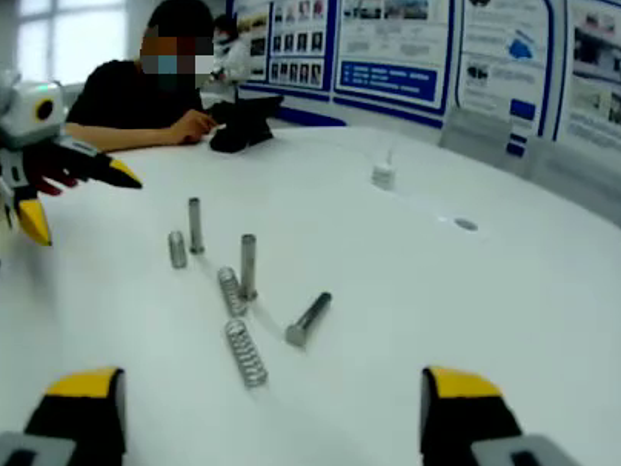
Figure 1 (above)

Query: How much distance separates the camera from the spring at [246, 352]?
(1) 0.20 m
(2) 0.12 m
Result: (1)
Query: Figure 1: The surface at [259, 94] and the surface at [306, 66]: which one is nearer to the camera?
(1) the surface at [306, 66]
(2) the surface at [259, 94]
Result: (1)
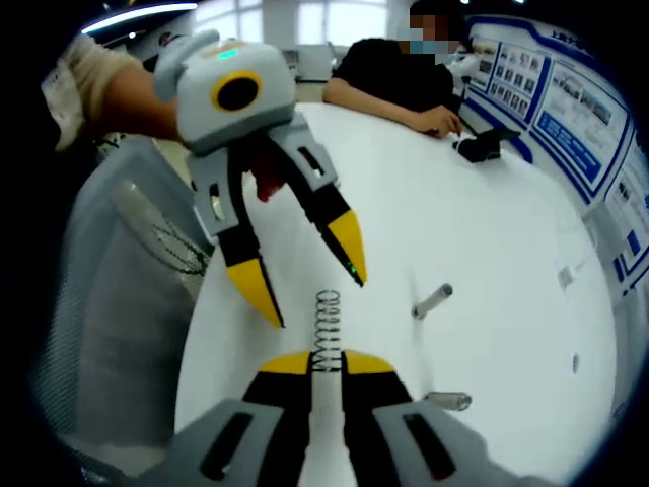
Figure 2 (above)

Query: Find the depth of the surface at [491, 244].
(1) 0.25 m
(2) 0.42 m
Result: (1)
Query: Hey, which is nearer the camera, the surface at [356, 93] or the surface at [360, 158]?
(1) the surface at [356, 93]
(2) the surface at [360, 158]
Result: (2)
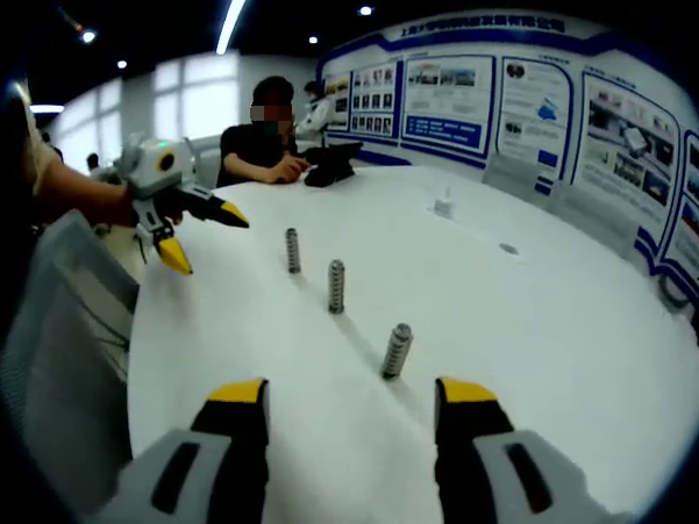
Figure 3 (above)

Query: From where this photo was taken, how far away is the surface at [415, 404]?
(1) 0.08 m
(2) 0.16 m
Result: (2)
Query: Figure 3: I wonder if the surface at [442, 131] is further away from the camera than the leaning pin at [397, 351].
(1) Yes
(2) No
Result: (1)
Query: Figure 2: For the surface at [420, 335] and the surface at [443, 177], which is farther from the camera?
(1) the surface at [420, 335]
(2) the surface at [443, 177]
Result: (2)
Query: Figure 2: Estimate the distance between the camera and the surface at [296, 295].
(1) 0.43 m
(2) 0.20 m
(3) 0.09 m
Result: (2)
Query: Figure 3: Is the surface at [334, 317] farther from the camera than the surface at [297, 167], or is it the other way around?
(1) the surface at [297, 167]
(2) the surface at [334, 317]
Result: (1)
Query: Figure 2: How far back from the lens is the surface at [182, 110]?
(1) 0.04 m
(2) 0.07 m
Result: (2)
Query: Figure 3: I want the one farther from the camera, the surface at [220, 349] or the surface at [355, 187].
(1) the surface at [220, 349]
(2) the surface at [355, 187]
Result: (2)
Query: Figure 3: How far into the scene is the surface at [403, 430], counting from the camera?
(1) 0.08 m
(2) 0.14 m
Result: (2)
